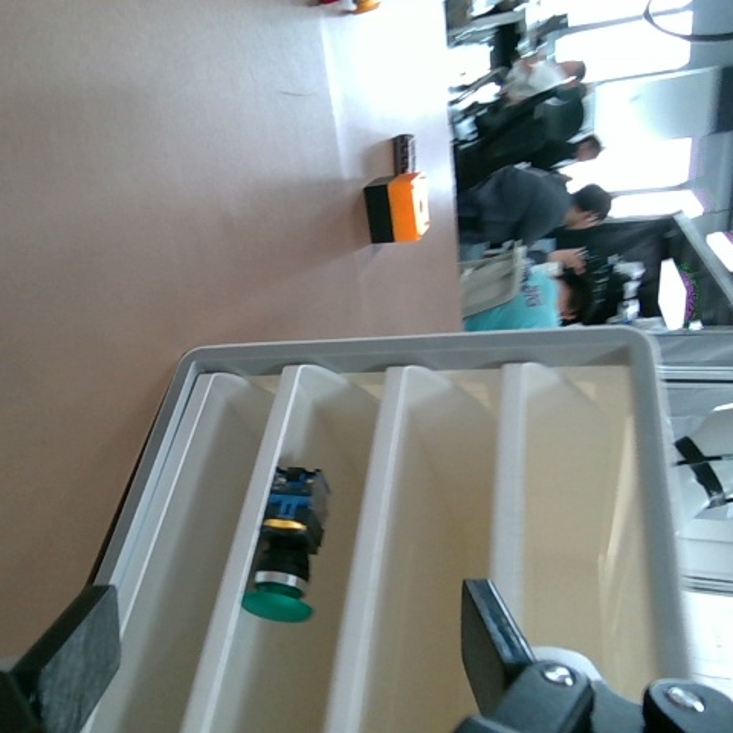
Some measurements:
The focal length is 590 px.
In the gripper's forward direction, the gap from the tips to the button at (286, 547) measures 14.6 cm.
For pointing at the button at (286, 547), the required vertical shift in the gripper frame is down.
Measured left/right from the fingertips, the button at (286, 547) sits 1.3 cm to the left.
